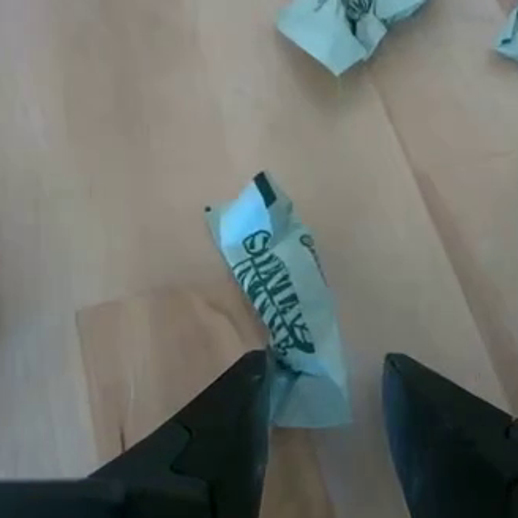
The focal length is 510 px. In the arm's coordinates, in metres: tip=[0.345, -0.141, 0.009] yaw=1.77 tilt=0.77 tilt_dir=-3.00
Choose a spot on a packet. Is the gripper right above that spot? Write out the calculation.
Packet: at (285, 305)
Going straight down, the gripper lands at: (328, 375)
Gap right in the picture ≈ -0.009 m
Gap up in the picture ≈ 0.012 m
Picture right, in the arm's axes = (cos(yaw), sin(yaw)) = (cos(1.77), sin(1.77)) = (-0.198, 0.980)
Picture up, in the arm's axes = (-sin(yaw), cos(yaw)) = (-0.980, -0.198)
Move = gap right × picture right + gap up × picture up = -0.009 × (-0.198, 0.980) + 0.012 × (-0.980, -0.198) = (-0.010, -0.011) m
Goal = tip + move = (0.345, -0.141) + (-0.010, -0.011) = (0.335, -0.152) m
Length of the move = √((-0.010)² + (-0.011)²) = 0.015 m
Lined up (within 0.02 m)? 0.015 < 0.02, so yes
